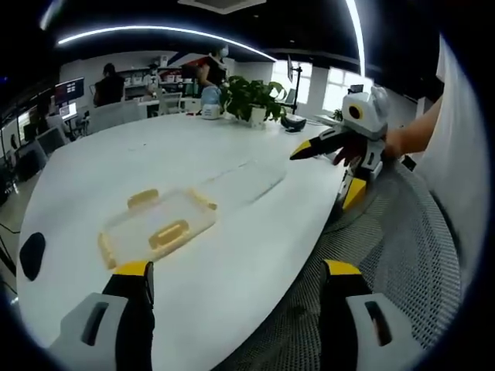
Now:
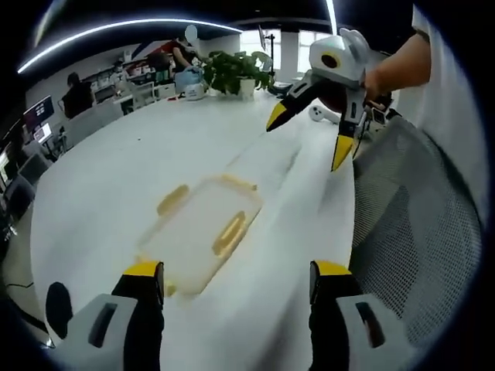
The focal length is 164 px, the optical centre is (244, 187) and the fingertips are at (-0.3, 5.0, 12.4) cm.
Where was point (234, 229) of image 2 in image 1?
[173, 233]
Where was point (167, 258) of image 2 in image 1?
[120, 242]
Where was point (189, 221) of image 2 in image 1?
[148, 219]
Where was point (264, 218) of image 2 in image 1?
[211, 233]
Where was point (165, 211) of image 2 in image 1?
[134, 205]
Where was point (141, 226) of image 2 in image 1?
[114, 213]
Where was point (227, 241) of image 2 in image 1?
[164, 240]
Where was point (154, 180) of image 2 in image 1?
[139, 181]
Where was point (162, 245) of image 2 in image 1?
[122, 231]
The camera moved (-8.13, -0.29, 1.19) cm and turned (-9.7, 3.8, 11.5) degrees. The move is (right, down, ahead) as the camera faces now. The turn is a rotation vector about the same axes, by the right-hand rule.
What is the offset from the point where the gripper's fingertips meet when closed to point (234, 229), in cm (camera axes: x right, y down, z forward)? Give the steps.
Match in image 1: (173, 233)
Lens distortion: too large to triangulate
Depth ≈ 17.8 cm
Right of the camera = (x − centre x) × depth / focal length = (234 − 244) × 17.8 / 164 = -1.1 cm
Down from the camera = (y − centre y) × depth / focal length = (229 − 187) × 17.8 / 164 = 4.6 cm
Offset = (right, down, depth) − fingertips = (-1.1, 4.6, 17.8) − (-0.3, 5.0, 12.4) = (-0.8, -0.4, 5.4) cm
If I closed now, would that point be between the fingertips? no
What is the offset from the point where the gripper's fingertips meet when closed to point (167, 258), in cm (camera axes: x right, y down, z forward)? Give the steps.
Match in image 1: (120, 242)
Lens distortion: too large to triangulate
Depth ≈ 17.1 cm
Right of the camera ≈ -9.5 cm
Down from the camera ≈ 8.8 cm
Offset = (right, down, depth) − fingertips = (-9.5, 8.8, 17.1) − (-0.3, 5.0, 12.4) = (-9.2, 3.8, 4.7) cm
If I closed now, would that point be between the fingertips? no
